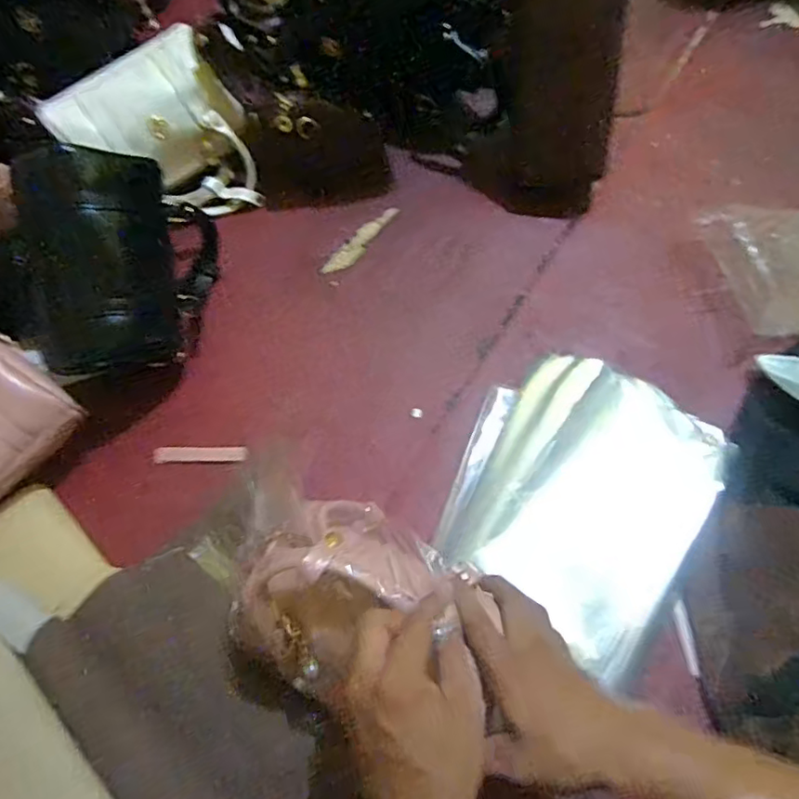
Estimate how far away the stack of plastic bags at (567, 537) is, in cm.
59.9
